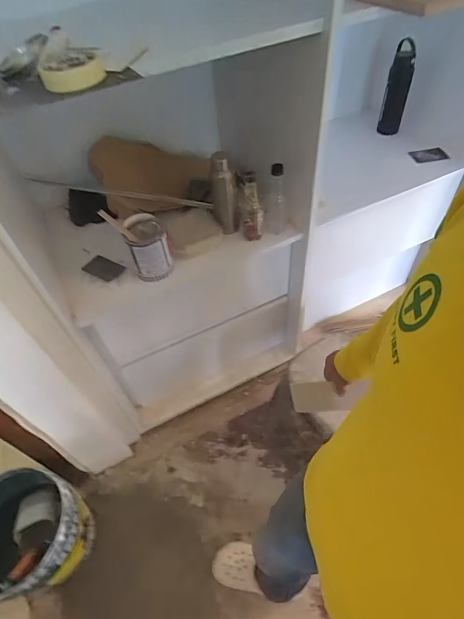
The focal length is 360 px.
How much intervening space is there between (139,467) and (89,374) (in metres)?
0.54

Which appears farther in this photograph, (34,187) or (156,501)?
(156,501)

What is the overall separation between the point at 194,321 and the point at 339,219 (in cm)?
58.0

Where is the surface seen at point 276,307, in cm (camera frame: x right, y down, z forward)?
(17.2, -0.9, 139.3)

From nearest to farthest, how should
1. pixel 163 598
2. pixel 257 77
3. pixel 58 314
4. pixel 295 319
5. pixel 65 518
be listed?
1. pixel 257 77
2. pixel 58 314
3. pixel 65 518
4. pixel 163 598
5. pixel 295 319

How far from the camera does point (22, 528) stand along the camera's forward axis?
3.648 ft

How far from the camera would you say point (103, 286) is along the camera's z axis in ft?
3.14

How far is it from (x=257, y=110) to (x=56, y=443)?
1.09 metres

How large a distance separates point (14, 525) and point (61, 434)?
322 millimetres

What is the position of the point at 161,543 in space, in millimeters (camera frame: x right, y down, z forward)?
(-232, 775, 1203)

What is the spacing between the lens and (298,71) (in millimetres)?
841

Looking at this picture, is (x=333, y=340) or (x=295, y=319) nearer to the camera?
(x=333, y=340)

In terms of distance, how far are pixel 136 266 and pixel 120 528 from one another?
89.4 centimetres

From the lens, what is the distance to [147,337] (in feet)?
3.92

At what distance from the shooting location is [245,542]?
47.02 inches

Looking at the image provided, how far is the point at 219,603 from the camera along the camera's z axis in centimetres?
109.8

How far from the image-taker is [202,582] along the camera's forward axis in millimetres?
1134

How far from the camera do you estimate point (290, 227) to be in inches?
45.56

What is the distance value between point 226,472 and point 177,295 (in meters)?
0.71

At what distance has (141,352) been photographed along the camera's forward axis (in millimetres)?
1235

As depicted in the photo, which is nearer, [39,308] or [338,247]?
[39,308]

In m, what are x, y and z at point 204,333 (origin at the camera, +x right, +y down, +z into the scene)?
(-0.100, 0.086, 1.313)

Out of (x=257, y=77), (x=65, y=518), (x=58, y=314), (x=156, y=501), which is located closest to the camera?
(x=257, y=77)
